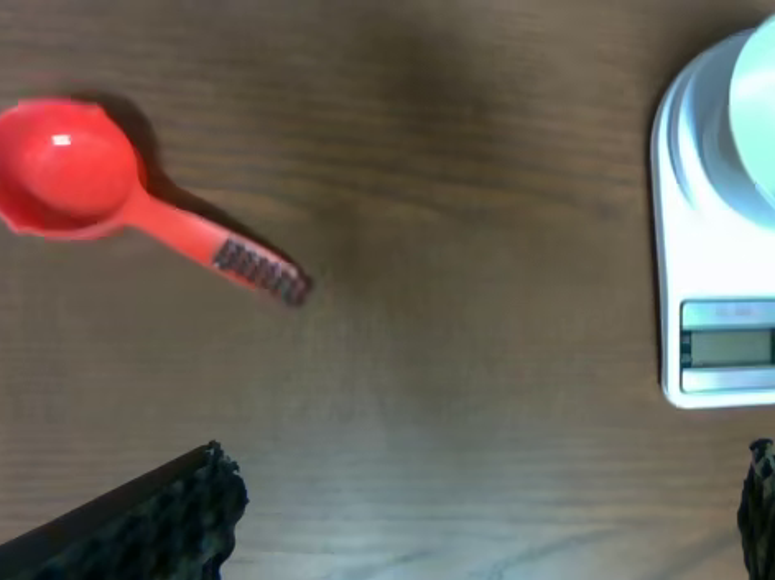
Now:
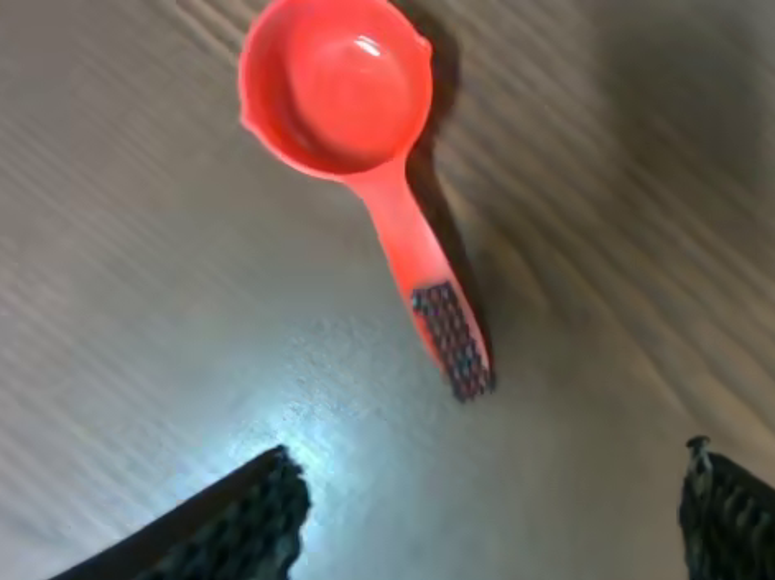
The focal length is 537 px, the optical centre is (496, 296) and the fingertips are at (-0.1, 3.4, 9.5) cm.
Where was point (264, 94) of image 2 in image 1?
[16, 207]
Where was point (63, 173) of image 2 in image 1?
out of view
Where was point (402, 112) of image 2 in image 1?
[123, 164]
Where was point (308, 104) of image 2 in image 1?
[56, 198]
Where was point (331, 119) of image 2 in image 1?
[79, 197]
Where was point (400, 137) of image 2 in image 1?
[130, 178]
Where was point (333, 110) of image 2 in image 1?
[77, 191]
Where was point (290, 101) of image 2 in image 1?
[41, 203]
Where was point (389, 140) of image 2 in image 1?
[125, 185]
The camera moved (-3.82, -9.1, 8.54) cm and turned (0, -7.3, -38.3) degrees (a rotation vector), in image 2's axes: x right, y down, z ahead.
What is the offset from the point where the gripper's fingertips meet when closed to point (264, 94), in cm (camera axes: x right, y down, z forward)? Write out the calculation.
Match in image 1: (16, 207)
Lens distortion: small
Without the rotation = (16, 207) rotated by (0, 7.3, 38.3) degrees = (262, -20)
Disparity in y = -20 − 94 = -114 px
Pixels from centre = -20 − 296 = -316 px
Depth = (focal length × move down − pixels from centre × move ahead) ÷ disparity = (537 × (-9.1) − (-316) × 8.54) ÷ (-114) = (-4886.7 − (-2698.64)) ÷ (-114) = -2188.06 ÷ (-114) = 19.2 cm
Right of the camera = (x − centre x) × depth ÷ focal length = (264 − 496) × 19.2 ÷ 537 = -8.3 cm
Down from the camera = (y − centre y) × depth ÷ focal length = (94 − 296) × 19.2 ÷ 537 = -7.2 cm
Offset = (right, down, depth) − fingertips = (-8.3, -7.2, 19.2) − (-0.1, 3.4, 9.5) = (-8.2, -10.6, 9.7) cm
Between the fingers? no
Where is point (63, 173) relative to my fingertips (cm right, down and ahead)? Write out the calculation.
Match in image 1: out of view, so can't triangulate
Estimated depth ≈ 20.4 cm
Right of the camera ≈ -16.7 cm
Down from the camera ≈ -4.8 cm
Offset = (right, down, depth) − fingertips = (-16.7, -4.8, 20.4) − (-0.1, 3.4, 9.5) = (-16.6, -8.2, 10.9) cm
Between the fingers? no
